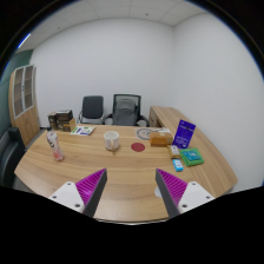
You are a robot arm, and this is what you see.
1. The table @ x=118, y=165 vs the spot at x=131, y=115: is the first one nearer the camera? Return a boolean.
True
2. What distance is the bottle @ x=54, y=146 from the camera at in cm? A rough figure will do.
42 cm.
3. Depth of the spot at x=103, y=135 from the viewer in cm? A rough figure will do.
76 cm.
